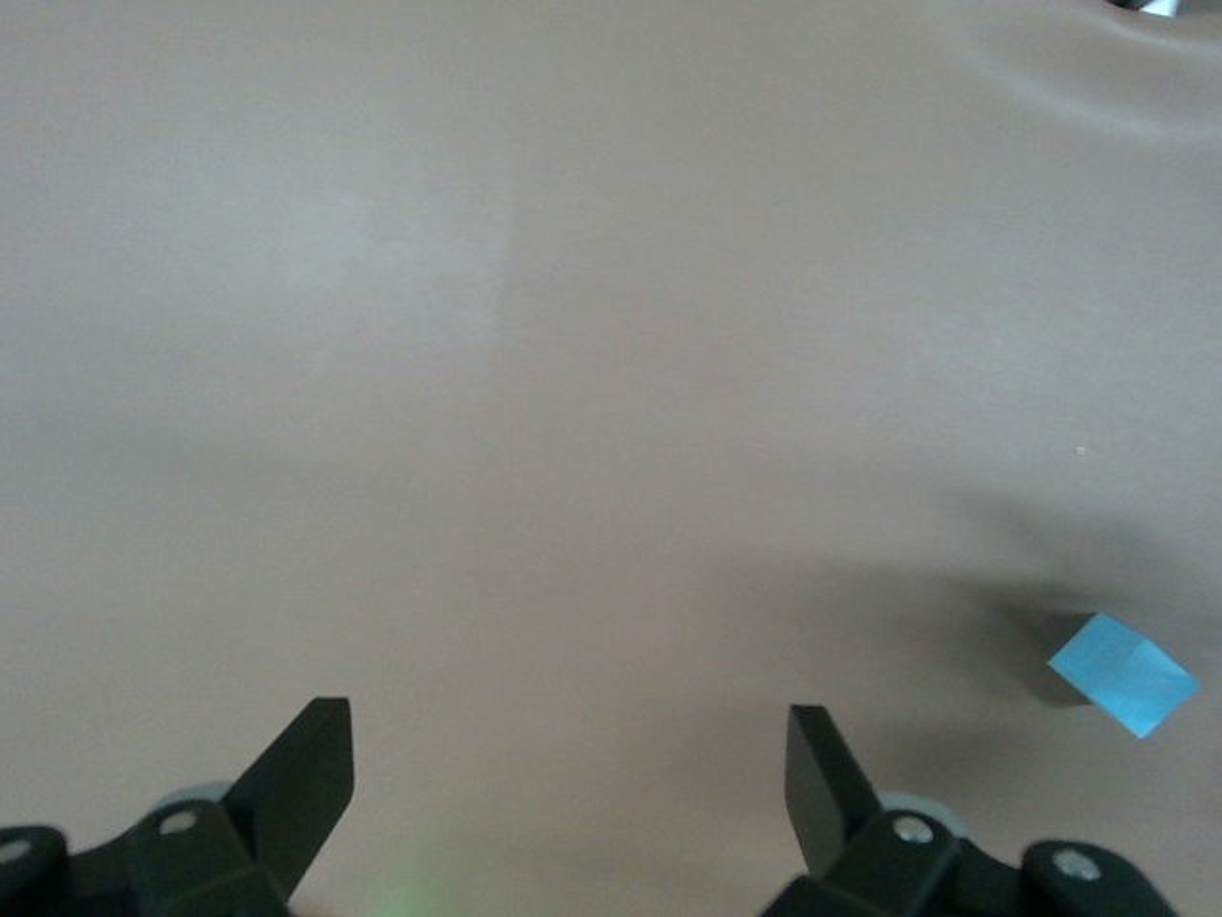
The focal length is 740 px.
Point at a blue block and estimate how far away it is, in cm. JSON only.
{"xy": [1110, 660], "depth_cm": 58.5}
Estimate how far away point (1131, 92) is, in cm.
55.6
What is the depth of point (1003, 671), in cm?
62.8
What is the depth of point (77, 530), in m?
0.630
